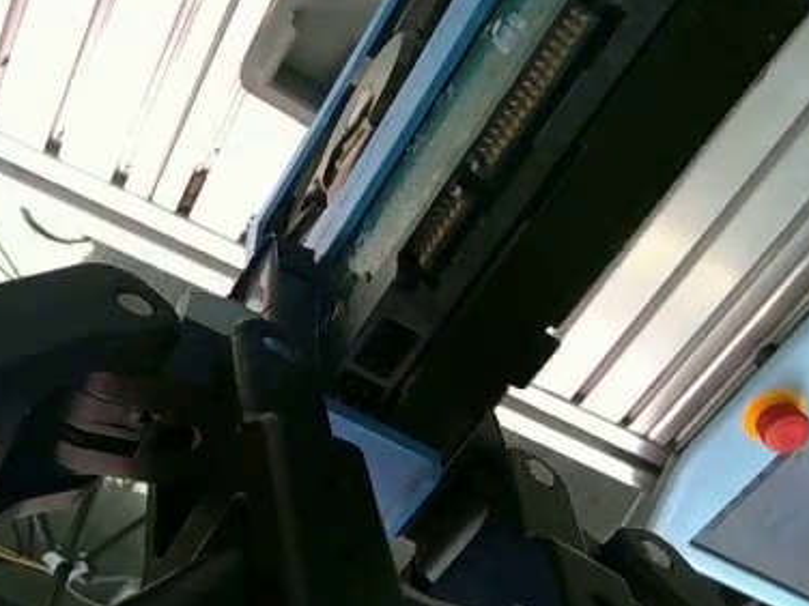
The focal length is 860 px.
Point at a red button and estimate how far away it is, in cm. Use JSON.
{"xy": [782, 426], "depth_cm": 50.3}
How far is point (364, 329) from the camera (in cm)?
12.4
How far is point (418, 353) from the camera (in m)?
0.125
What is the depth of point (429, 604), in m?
0.092
